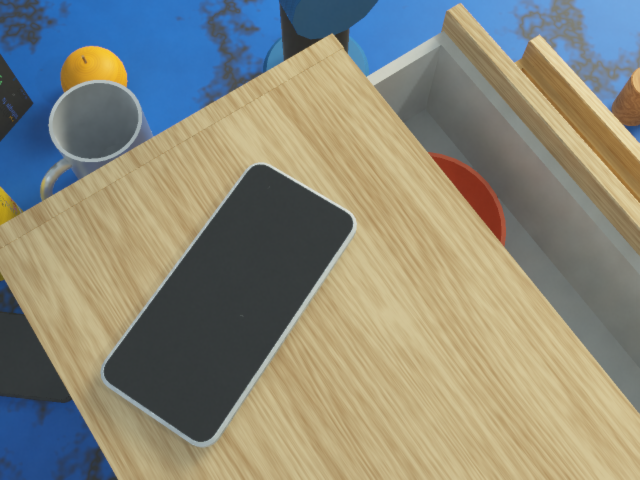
the phone located at (x=229, y=304) width = 7.2 centimeters
the phone located at (x=229, y=304) size along longest axis = 15.0 centimeters
depth reading for the phone located at (x=229, y=304) = 42.3 centimeters
